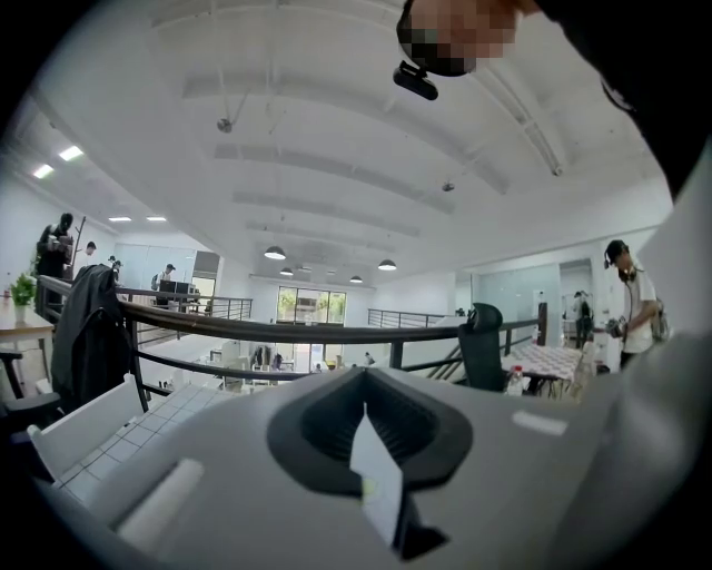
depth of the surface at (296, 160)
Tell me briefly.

Depth: 2.48 m.

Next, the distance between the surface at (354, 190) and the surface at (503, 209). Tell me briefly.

Roughly 3.21 m.

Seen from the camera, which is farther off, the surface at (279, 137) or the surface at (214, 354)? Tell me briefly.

The surface at (214, 354), by depth.

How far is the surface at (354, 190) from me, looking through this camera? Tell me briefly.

3.27 m.

